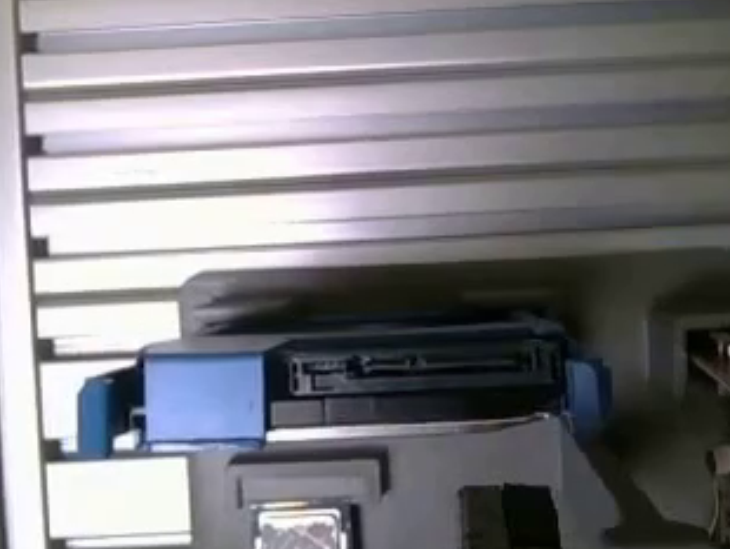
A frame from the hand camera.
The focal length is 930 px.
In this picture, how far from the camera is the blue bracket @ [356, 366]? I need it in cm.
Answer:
Close to 20.9 cm.
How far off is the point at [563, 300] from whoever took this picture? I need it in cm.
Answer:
Depth: 35.2 cm.
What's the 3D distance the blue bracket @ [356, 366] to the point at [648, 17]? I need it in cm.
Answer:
~21.3 cm
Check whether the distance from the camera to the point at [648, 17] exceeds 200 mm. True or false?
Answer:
True
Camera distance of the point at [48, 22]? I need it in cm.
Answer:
I'd estimate 36.5 cm.
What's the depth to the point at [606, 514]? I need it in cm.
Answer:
It's roughly 26.2 cm from the lens.
